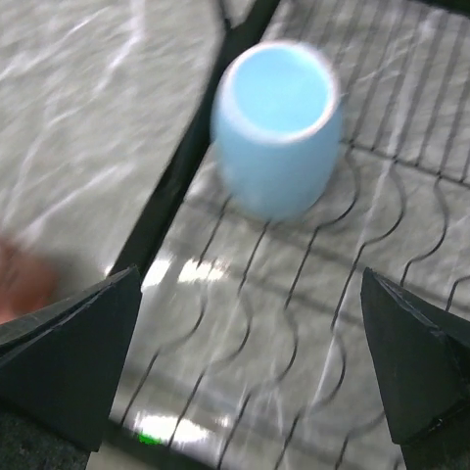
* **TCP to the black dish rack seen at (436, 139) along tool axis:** 7.4 in
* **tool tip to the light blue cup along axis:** 3.4 in
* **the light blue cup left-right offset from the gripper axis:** right by 0.5 in
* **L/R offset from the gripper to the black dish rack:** right by 5.9 in
